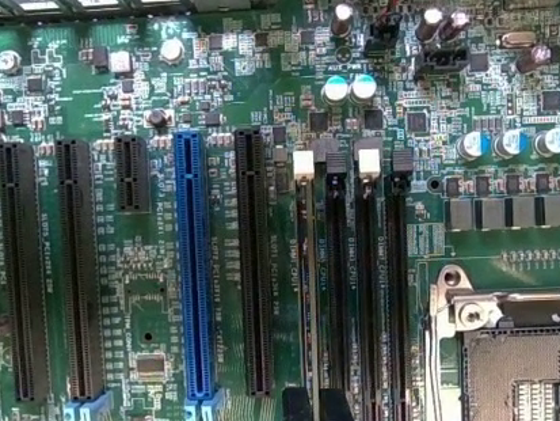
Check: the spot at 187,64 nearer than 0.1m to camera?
No.
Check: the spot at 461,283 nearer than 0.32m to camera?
Yes.
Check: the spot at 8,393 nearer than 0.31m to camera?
Yes.
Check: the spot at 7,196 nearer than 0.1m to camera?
No.
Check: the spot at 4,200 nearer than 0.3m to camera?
Yes.
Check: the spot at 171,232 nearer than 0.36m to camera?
Yes.
